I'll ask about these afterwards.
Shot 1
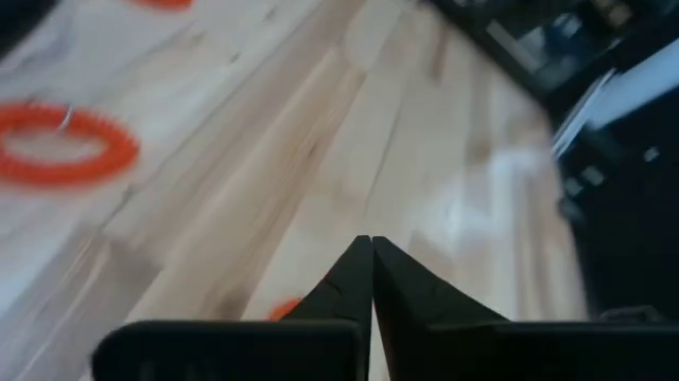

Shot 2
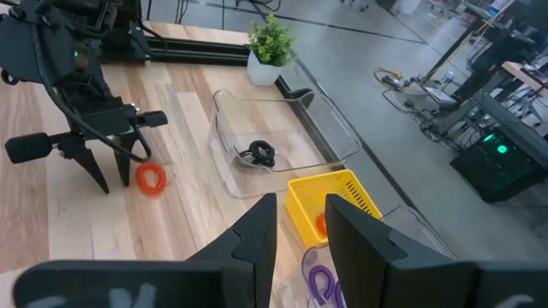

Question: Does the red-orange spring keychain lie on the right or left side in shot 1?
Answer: left

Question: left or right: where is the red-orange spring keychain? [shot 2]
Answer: left

